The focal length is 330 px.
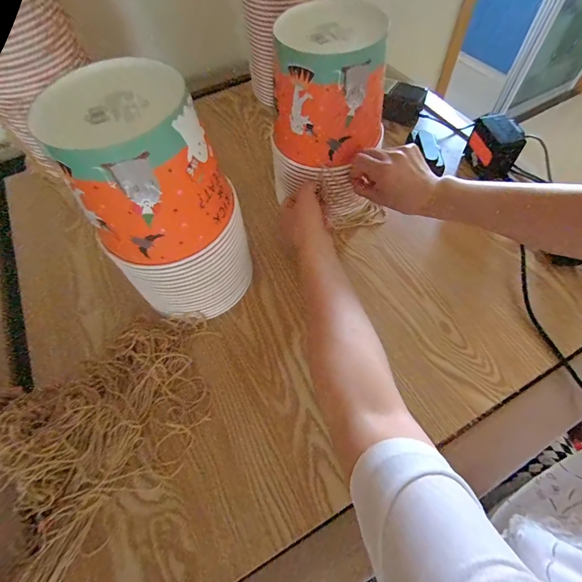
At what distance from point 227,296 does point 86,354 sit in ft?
0.642

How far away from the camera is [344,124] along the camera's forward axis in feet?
1.316

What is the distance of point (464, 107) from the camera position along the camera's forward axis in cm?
222.6

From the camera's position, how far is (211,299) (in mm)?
443

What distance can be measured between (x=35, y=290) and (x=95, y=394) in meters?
0.222

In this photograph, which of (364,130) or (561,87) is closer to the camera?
(364,130)

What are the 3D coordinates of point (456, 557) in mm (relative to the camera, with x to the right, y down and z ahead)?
(84, 135, 169)

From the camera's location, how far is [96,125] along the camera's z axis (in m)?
0.275

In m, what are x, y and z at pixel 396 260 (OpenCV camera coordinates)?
(0.159, -0.046, 0.502)

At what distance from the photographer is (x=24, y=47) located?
45.9cm

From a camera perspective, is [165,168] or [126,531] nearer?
[165,168]

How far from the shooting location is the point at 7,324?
0.477 m

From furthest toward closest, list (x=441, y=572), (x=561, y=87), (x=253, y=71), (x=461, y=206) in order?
(x=561, y=87) > (x=253, y=71) > (x=461, y=206) > (x=441, y=572)

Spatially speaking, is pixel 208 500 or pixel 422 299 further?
pixel 422 299

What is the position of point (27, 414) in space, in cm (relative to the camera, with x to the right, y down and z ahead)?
(-29.9, 14.0, 37.9)

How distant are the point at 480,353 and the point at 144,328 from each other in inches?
17.13

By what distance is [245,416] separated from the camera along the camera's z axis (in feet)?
1.302

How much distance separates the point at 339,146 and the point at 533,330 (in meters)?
0.344

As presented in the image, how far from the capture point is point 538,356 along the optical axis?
416 mm

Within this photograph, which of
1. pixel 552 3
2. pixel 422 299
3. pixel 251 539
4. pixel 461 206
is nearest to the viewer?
pixel 251 539

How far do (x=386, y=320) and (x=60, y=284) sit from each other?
1.570 feet

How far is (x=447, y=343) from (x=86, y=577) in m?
0.464

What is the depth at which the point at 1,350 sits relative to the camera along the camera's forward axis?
45.1cm
